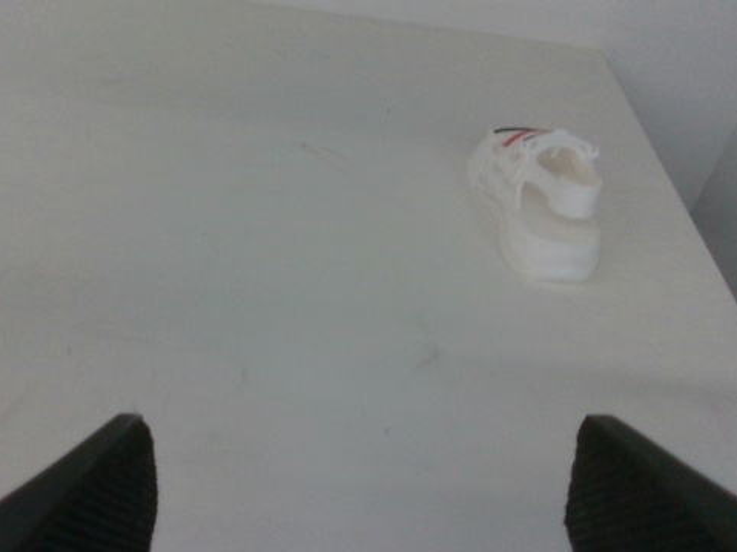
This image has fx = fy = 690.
What's the lateral misalignment of the white shoe relative to the jaws? Roughly is fine.

right by 0.11 m

Would the hand remain short of the white shoe following a 0.1 m forward move along its axis? Return a boolean.

true

